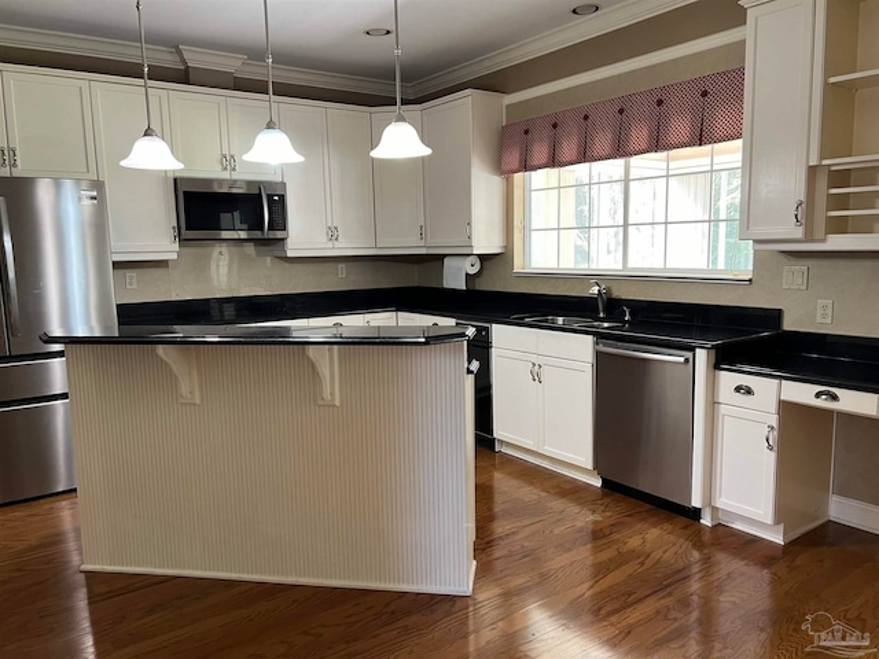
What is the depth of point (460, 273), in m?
5.023
